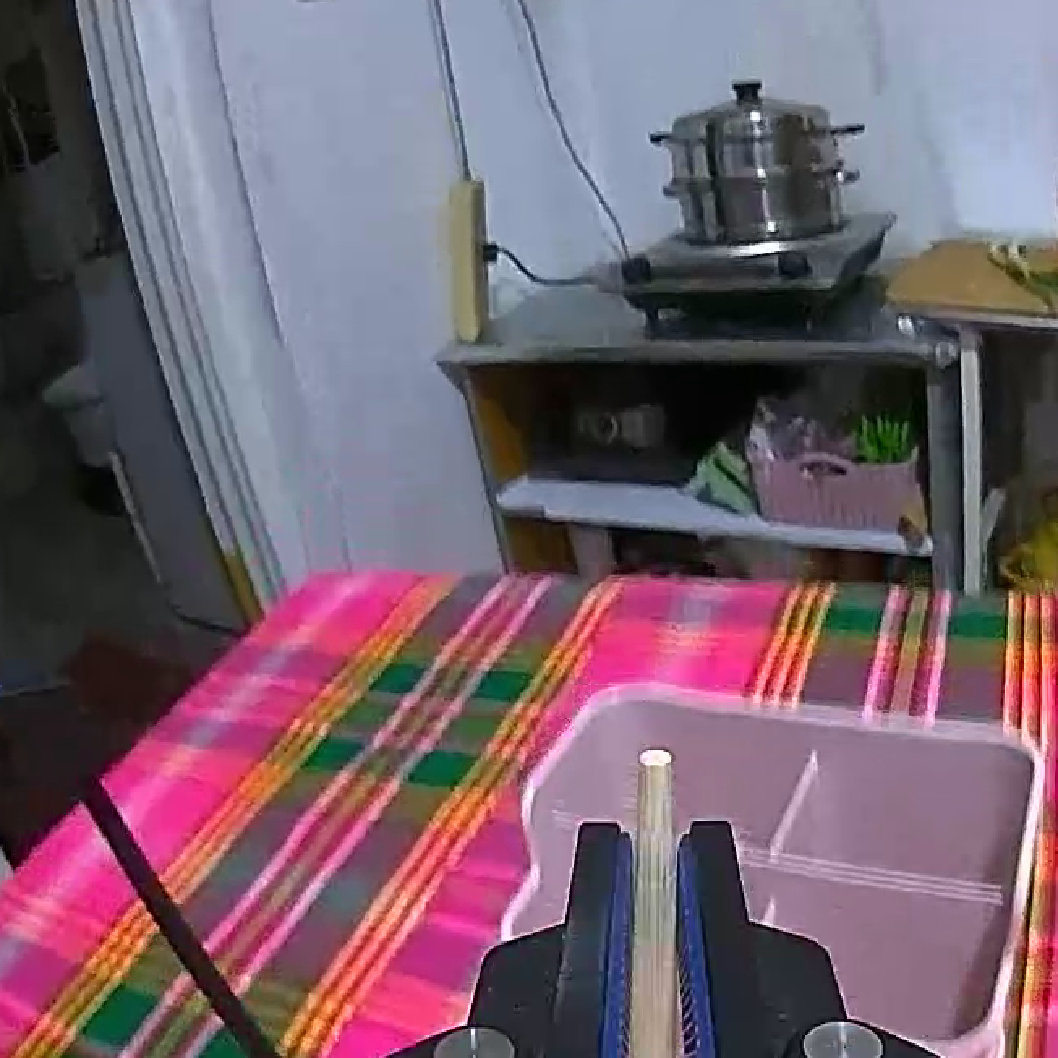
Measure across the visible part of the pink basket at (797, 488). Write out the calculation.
True size ~ 21.8 cm
Edges: (756, 487), (919, 497)
Apparent size = sqrt((919 - 756)**2 + (497 - 487)**2) = 163 px
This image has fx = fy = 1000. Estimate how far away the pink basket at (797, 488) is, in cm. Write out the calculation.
Distance = focal length * true size / apparent size = 1000 * 21.8 / 163 = 133.7 cm
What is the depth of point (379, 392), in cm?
132.1
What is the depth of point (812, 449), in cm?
126.9
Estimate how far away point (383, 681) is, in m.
0.618
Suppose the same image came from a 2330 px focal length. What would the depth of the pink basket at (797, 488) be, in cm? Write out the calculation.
Distance = focal length * true size / apparent size = 2330 * 21.8 / 163 = 311.6 cm
